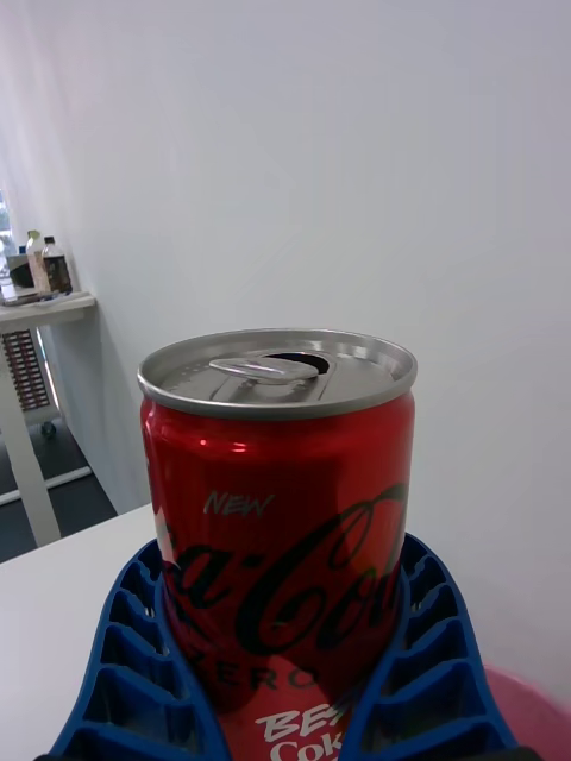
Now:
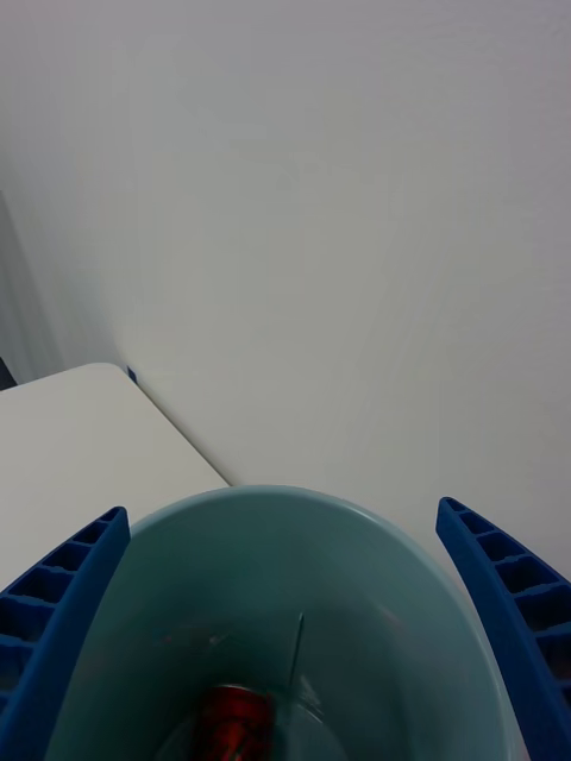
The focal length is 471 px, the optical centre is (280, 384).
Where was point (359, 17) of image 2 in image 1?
[317, 292]
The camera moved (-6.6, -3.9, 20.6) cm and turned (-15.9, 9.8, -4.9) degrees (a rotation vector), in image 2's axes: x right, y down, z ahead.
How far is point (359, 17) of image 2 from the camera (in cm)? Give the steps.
In image 1: (317, 292)
Lens distortion: too large to triangulate
Estimated depth ≈ 22.7 cm
